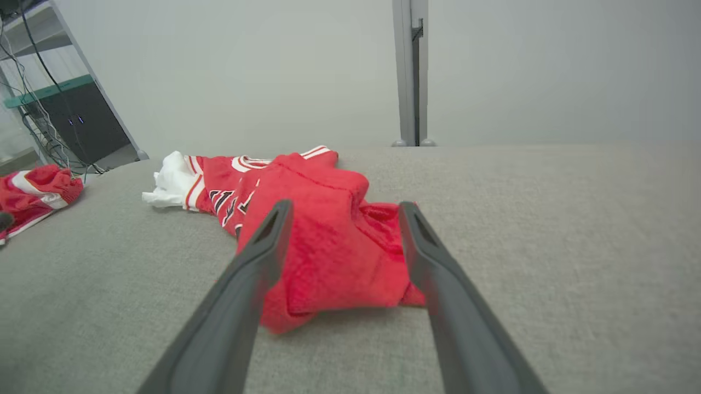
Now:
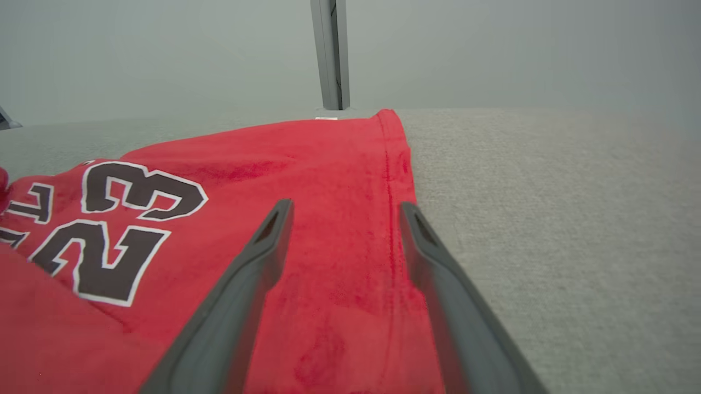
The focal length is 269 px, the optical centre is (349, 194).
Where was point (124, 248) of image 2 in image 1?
hidden
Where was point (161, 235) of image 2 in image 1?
hidden
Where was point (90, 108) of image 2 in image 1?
[202, 137]
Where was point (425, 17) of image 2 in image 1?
[506, 56]
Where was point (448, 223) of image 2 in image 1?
[561, 255]
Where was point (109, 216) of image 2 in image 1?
hidden
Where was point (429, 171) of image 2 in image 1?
[534, 208]
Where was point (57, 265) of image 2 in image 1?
hidden
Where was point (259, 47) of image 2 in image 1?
[347, 88]
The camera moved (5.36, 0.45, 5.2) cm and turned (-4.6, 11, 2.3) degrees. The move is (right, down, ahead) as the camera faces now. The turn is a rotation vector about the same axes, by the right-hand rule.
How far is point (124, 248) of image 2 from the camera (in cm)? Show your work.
Same point in image 1: hidden, so can't triangulate
Depth by eye ≈ 15.1 cm
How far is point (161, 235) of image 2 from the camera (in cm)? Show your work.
Same point in image 1: hidden, so can't triangulate
Depth by eye ≈ 15.9 cm
